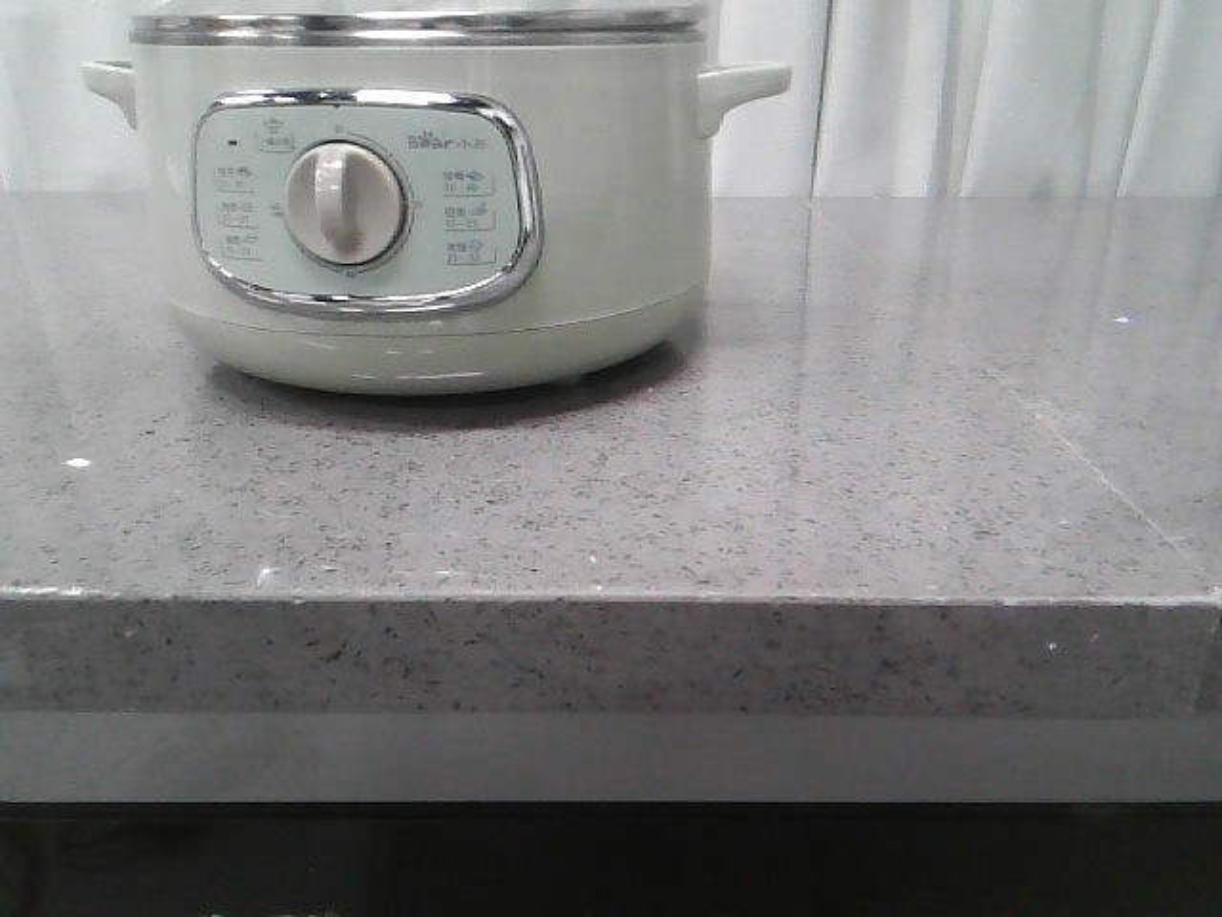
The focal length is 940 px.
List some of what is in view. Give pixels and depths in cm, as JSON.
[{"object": "pale green electric cooking pot", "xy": [335, 218], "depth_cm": 29.6}, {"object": "white pleated curtain", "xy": [883, 98], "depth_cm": 81.1}]
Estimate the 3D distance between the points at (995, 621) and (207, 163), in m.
0.29
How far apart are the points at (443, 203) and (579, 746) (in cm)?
18.0
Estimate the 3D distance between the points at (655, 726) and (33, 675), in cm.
17.9
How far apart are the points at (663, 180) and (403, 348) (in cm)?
11.8
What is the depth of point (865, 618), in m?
0.25
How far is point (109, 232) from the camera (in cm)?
85.2
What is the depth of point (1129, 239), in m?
0.84
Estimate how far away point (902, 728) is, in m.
0.29
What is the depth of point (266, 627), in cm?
25.6
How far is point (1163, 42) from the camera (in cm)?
77.6
